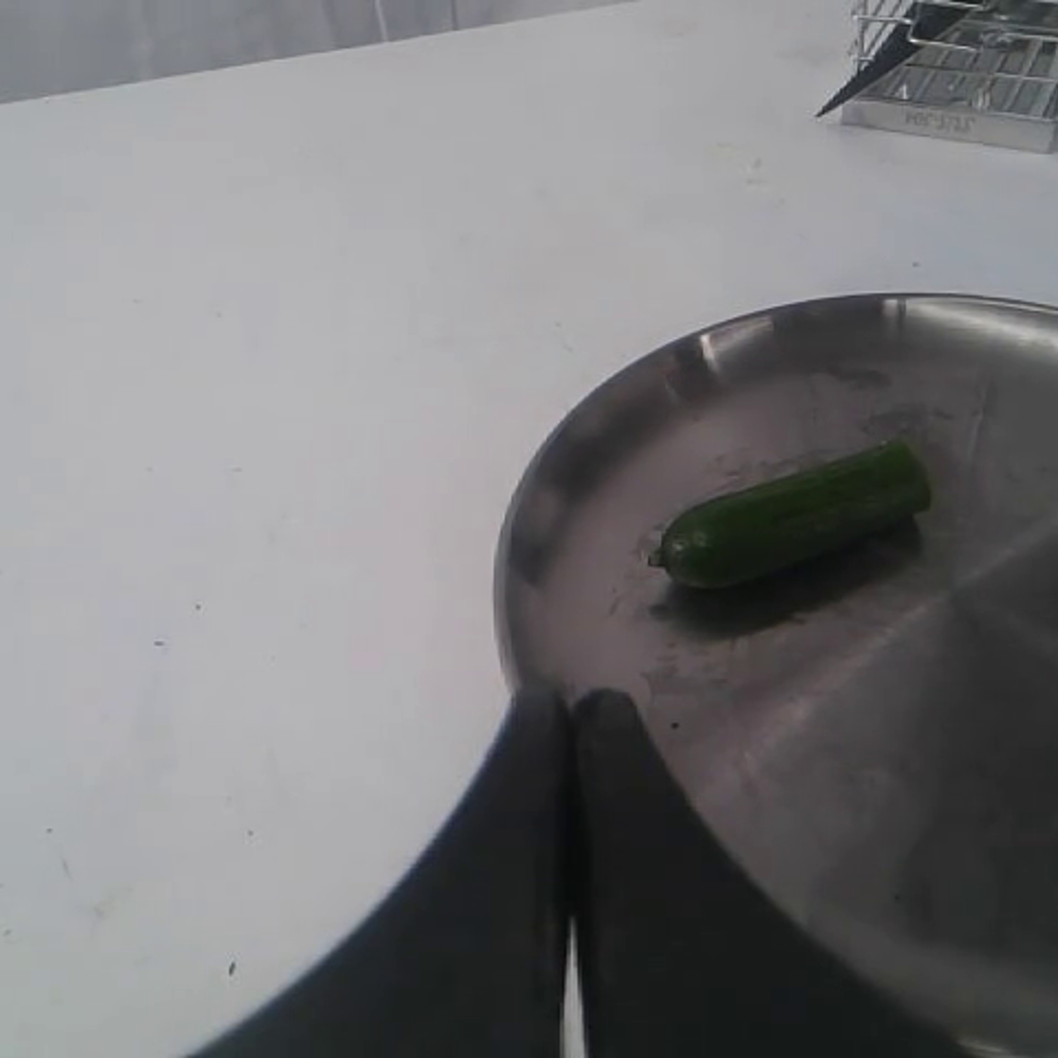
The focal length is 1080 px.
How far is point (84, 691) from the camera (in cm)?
30.8
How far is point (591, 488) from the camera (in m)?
0.35
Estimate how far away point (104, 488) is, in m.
0.37
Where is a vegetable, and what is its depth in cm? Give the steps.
Position in the image: (790, 512)
Endpoints: (656, 567), (926, 477)
Size in the image = √((926 - 656)² + (567 - 477)²) = 285 px
True size ≈ 8.6 cm
Distance from the camera = focal length · true size / size in the image = 1080 · 8.6 / 285 = 32.6 cm
